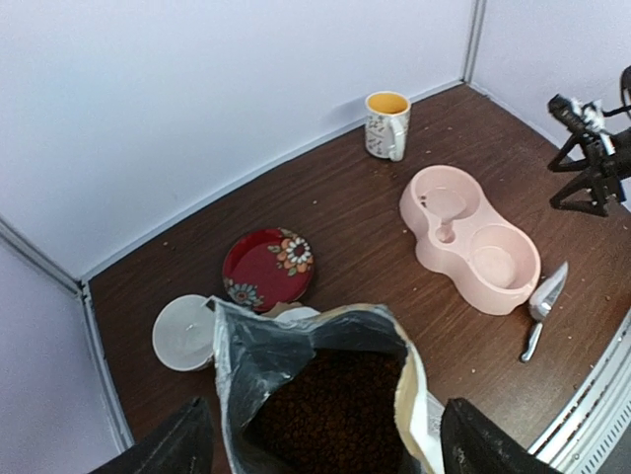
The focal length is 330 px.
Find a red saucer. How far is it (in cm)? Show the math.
Pixel: (268, 266)
Opposite edges: (225, 284), (311, 252)
Size in pixels = √((311 − 225)² + (284 − 252)²) = 92 px
True size ≈ 15.5 cm
Depth = focal length × true size ÷ size in pixels = 330 × 15.5 ÷ 92 = 55.6 cm
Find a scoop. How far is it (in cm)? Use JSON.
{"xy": [544, 296], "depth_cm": 44.1}
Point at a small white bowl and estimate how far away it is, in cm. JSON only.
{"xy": [182, 338], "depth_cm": 48.2}
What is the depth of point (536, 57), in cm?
64.4
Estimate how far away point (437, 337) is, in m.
0.478
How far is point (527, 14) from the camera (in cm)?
58.4
